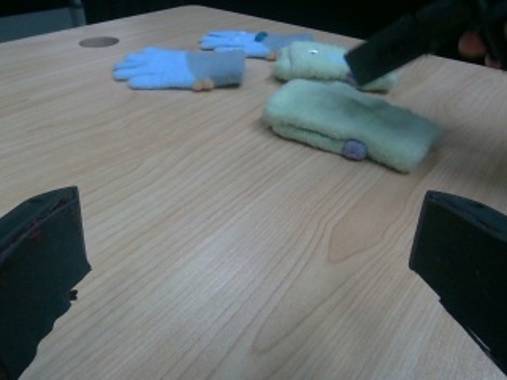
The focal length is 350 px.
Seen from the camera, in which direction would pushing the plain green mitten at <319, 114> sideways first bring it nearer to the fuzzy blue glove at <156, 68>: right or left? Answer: left
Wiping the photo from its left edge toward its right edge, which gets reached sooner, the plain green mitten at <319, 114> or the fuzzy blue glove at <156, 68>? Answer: the fuzzy blue glove
